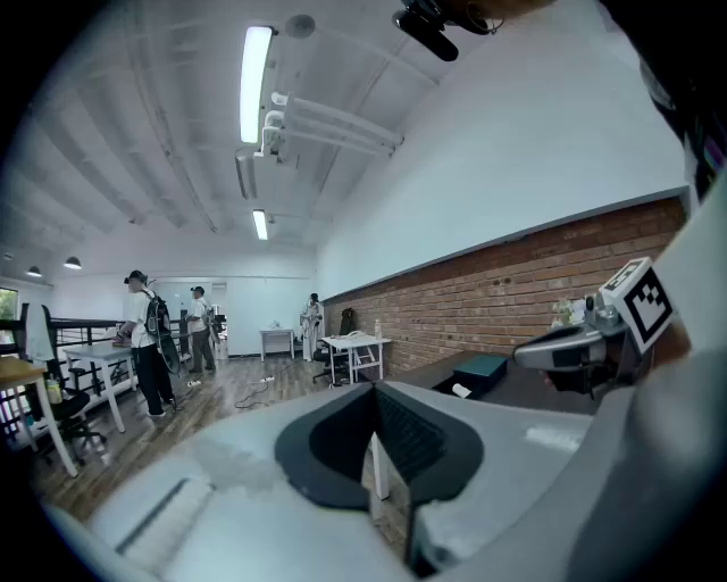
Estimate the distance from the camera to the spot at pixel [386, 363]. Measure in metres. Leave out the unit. 1.88
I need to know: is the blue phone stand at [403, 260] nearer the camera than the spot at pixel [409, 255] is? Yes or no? blue phone stand not found
